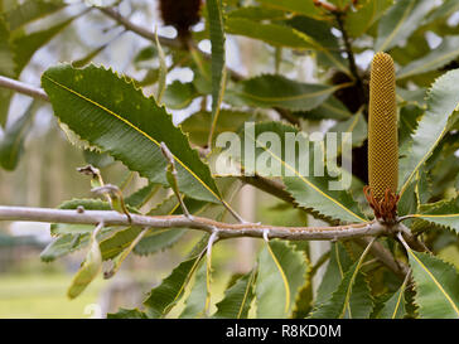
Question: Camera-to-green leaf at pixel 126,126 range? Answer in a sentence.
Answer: Judging by eye, the green leaf at pixel 126,126 is 57.5cm from the camera.

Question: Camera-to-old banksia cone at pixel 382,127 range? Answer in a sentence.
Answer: Judging by eye, the old banksia cone at pixel 382,127 is 55.9cm from the camera.

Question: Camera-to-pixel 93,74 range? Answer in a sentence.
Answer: Judging by eye, pixel 93,74 is 55.8cm from the camera.

